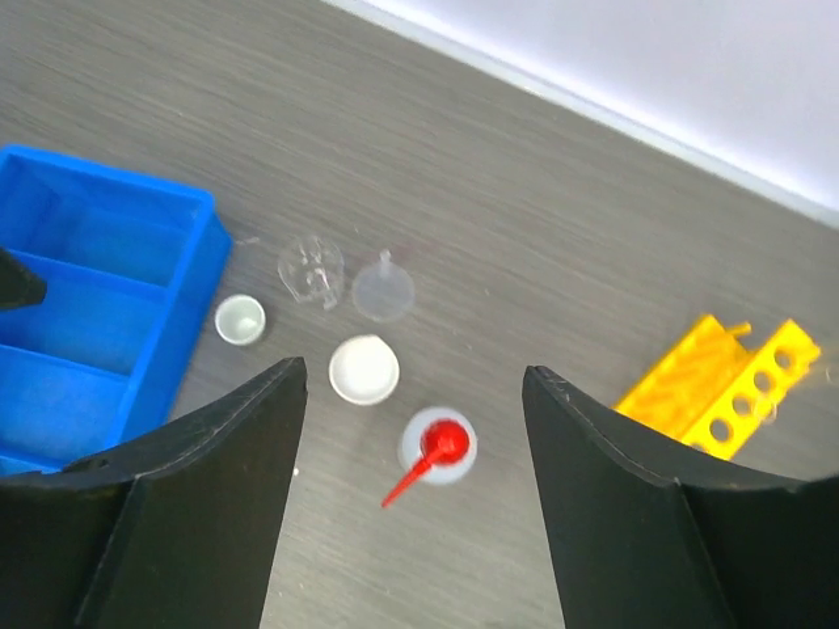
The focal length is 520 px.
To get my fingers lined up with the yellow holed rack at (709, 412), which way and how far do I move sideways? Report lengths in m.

right by 0.250 m

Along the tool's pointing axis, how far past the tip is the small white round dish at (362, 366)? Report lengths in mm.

197 mm

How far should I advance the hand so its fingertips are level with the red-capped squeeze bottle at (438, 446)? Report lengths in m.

0.074 m

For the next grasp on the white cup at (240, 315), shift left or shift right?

left

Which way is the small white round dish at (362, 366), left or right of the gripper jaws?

left

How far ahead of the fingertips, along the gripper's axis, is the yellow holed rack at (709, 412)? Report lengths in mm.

135 mm

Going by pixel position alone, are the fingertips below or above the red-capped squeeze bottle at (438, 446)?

above

